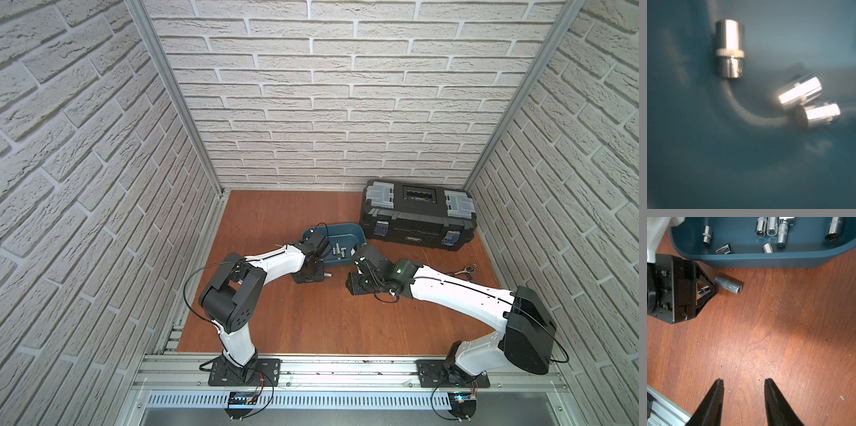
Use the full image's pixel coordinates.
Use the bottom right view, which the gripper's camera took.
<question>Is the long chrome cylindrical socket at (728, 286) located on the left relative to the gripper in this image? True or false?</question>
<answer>True.</answer>
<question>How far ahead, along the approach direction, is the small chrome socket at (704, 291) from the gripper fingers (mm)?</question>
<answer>Estimated 151 millimeters.</answer>
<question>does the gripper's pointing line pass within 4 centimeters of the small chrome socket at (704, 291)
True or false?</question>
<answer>False.</answer>
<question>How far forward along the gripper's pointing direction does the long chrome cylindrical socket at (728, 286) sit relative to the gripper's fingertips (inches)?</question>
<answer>Roughly 5.3 inches.</answer>
